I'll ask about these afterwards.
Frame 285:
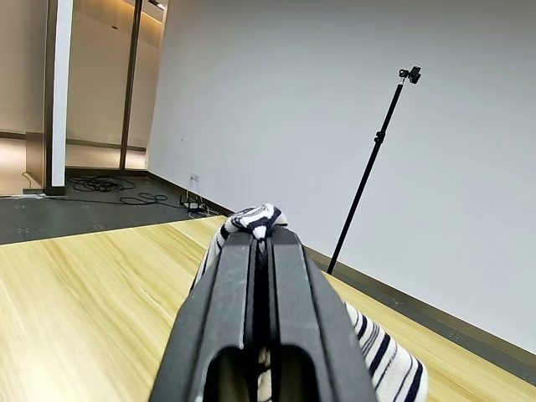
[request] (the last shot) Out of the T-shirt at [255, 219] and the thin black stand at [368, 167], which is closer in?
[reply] T-shirt
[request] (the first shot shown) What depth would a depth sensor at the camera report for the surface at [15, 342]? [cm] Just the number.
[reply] 39.0
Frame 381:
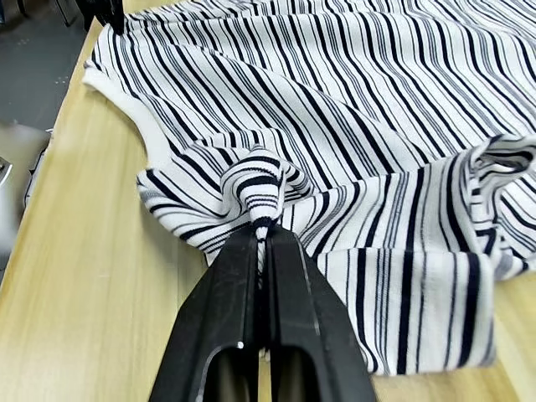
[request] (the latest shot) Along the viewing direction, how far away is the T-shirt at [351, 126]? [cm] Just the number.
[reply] 16.3
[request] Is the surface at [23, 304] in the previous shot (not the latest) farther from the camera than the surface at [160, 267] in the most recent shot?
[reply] Yes
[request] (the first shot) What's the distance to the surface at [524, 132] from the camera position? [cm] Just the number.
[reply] 142.4
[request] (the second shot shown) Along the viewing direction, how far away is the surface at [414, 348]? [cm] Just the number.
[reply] 10.1
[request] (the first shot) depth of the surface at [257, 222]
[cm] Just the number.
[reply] 9.2
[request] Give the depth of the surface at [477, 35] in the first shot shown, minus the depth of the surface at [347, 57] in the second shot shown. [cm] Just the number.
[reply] 126.9
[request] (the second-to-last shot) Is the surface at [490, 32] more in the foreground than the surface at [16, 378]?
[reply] No
